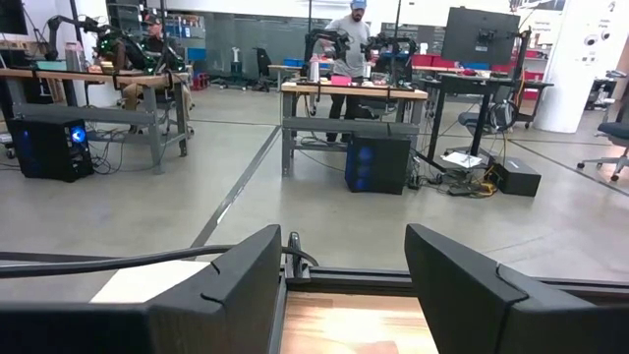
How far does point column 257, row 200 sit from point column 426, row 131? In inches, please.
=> Approximately 80.4 in.
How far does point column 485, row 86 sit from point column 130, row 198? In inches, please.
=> Approximately 118.6 in.
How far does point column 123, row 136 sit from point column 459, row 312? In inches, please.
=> Approximately 134.6 in.
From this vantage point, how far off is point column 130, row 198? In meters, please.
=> Approximately 2.337 m.
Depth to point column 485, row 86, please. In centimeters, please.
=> Approximately 273.1 cm.
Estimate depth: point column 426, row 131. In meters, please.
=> Approximately 3.447 m.
